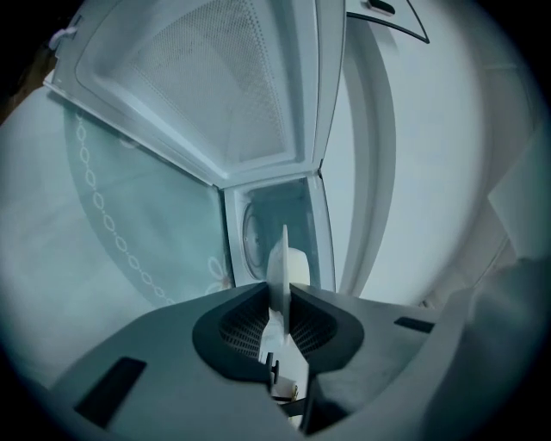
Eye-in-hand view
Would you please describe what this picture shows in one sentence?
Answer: A wide-angle view from a gripper shows a white, microwave-like appliance with its door open and a thin white object between the gripper's dark-padded jaws.
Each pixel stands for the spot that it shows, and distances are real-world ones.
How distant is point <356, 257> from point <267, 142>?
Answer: roughly 122.0 centimetres
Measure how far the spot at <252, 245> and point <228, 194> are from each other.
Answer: roughly 16.0 centimetres
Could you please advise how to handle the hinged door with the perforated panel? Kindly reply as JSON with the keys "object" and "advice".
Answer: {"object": "hinged door with the perforated panel", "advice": "Push it gently along its hinged swing, keep the gripper clear of the opening, and do not force it."}
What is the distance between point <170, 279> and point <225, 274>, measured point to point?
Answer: roughly 15.2 centimetres
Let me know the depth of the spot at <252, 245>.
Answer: roughly 37.5 centimetres
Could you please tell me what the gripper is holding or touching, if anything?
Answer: The gripper appears to be holding a thin, white object upright between its jaws.
